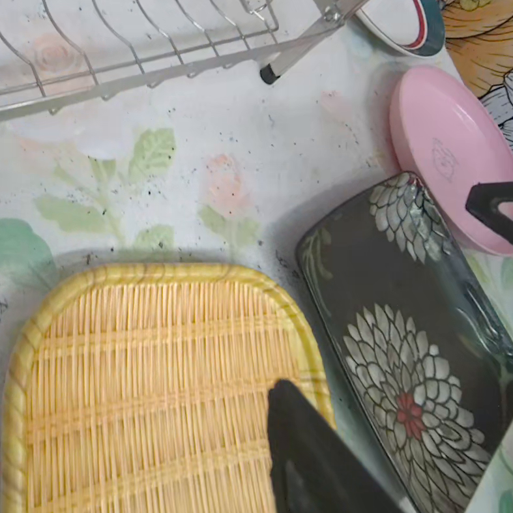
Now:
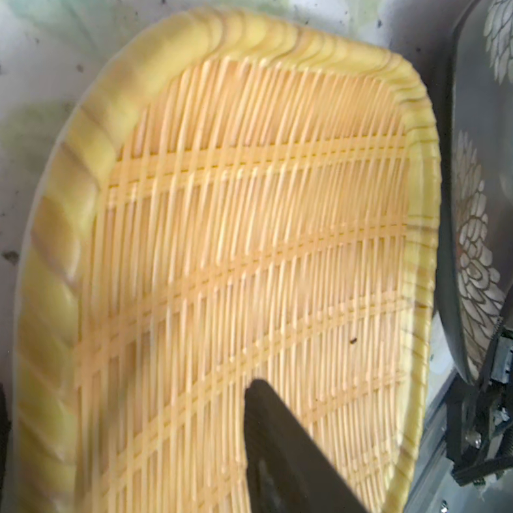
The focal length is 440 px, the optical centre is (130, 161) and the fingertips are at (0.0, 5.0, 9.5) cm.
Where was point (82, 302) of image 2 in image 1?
[30, 400]
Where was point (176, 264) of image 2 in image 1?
[94, 394]
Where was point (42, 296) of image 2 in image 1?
[12, 392]
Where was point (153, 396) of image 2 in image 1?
[85, 471]
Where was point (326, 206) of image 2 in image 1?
[218, 365]
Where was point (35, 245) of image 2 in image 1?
[10, 374]
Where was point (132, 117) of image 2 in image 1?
[48, 320]
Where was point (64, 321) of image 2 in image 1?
[20, 402]
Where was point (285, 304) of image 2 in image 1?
[197, 436]
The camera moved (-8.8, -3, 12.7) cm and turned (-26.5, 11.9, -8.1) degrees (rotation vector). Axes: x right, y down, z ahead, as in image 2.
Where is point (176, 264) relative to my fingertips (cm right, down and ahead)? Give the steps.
Match in image 1: (94, 394)
Lens distortion: small
Without the rotation = (94, 394) rotated by (26.5, -11.9, 8.1) degrees = (-9, 163)
Shift in x = -9 − 176 = -185 px
Pixels from centre = -9 − 130 = -139 px
Depth = (focal length × move right − pixels from centre × move ahead) / shift = (440 × (-8.8) − (-139) × 12.7) / (-185) = (-3872 − (-1765.3)) / (-185) = -2106.7 / (-185) = 11.4 cm
Right of the camera ≈ 1.2 cm
Down from the camera ≈ 2.5 cm
From the fingertips = (right, down, depth) − fingertips = (1.2, 2.5, 11.4) − (0.0, 5.0, 9.5) = (1.2, -2.5, 1.9) cm
Between the fingers? no
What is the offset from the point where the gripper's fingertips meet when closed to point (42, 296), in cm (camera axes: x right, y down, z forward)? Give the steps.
Match in image 1: (12, 392)
Lens distortion: small, but non-square pixels can throw off triangulation
Depth by eye ≈ 7.6 cm
Right of the camera = (x − centre x) × depth / focal length = (42 − 130) × 7.6 / 440 = -1.5 cm
Down from the camera = (y − centre y) × depth / focal length = (296 − 161) × 7.6 / 440 = 2.3 cm
From the fingertips = (right, down, depth) − fingertips = (-1.5, 2.3, 7.6) − (0.0, 5.0, 9.5) = (-1.5, -2.7, -1.9) cm
Between the fingers? no
